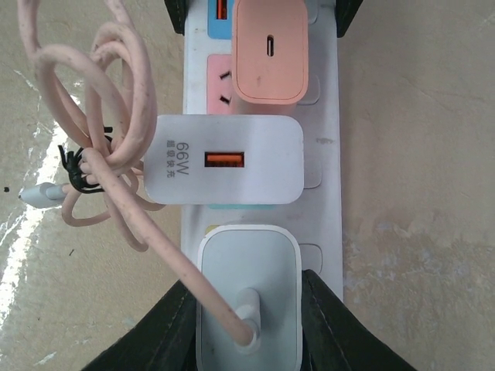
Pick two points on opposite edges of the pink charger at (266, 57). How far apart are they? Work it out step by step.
Physical size ≈ 2.7 cm
Opposite edges: (232, 57), (308, 57)
Size in the image = 308 - 232 = 76 px
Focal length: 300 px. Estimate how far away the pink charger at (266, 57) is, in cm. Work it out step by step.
Distance from the camera = focal length × physical size / size in the image = 300 × 2.7 / 76 = 10.7 cm
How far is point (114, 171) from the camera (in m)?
0.074
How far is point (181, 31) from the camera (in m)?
0.158
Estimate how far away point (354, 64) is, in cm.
23.4
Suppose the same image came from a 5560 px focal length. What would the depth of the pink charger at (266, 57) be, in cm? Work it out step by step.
Distance from the camera = focal length × physical size / size in the image = 5560 × 2.7 / 76 = 197.5 cm
